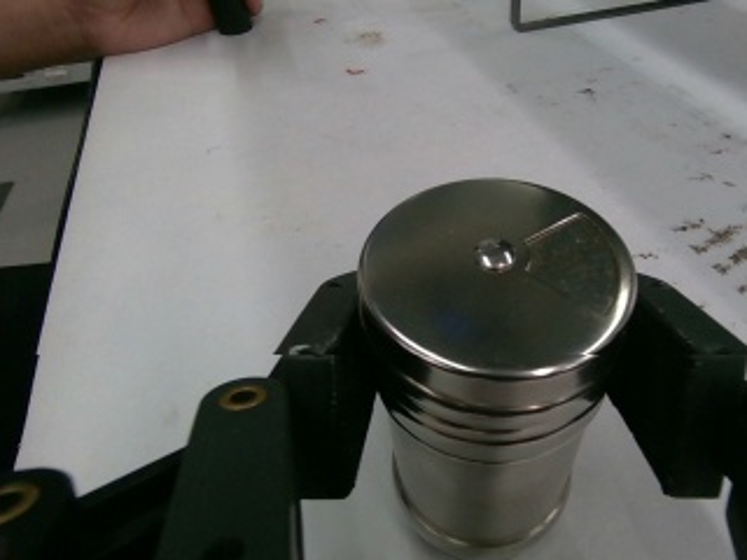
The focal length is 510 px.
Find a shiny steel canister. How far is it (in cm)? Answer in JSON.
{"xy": [496, 274], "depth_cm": 7.7}
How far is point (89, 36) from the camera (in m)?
0.321
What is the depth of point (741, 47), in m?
0.321
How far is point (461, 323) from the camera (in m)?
0.071
